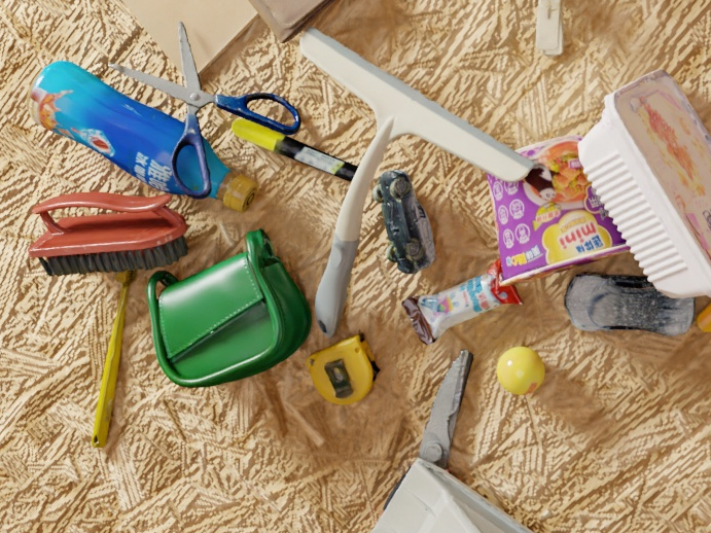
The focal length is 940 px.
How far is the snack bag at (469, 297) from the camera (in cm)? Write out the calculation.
Edges: (414, 330), (514, 286)
True span across the line of sight ≈ 9.3 cm
Span in the image = √((514 − 414)² + (330 − 286)²) = 109 px
Distance from the camera = focal length × true span ÷ span in the image = 940 × 9.3 ÷ 109 = 80.2 cm
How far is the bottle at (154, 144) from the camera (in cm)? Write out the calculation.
Edges: (34, 81), (253, 200)
True span across the line of sight ≈ 22.1 cm
Span in the image = √((253 − 34)² + (200 − 81)²) = 249 px
Distance from the camera = focal length × true span ÷ span in the image = 940 × 22.1 ÷ 249 = 83.4 cm
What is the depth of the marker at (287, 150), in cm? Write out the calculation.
Edges: (232, 125), (355, 173)
True span across the line of sight ≈ 11.7 cm
Span in the image = √((355 − 232)² + (173 − 125)²) = 132 px
Distance from the camera = focal length × true span ÷ span in the image = 940 × 11.7 ÷ 132 = 83.3 cm
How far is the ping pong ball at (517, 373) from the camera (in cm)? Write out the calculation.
Edges: (495, 370), (545, 370)
True span across the line of sight ≈ 4.2 cm
Span in the image = 545 − 495 = 50 px
Distance from the camera = focal length × true span ÷ span in the image = 940 × 4.2 ÷ 50 = 79.0 cm
